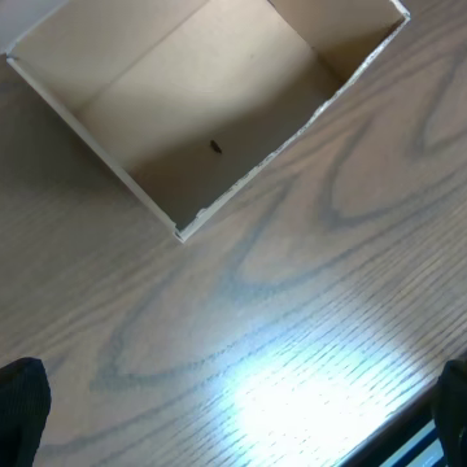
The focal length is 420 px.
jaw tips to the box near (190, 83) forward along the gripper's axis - 0.282m
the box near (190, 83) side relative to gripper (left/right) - Left
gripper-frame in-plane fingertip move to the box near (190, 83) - Left by 0.038m, up by 0.032m
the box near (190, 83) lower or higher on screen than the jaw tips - Higher
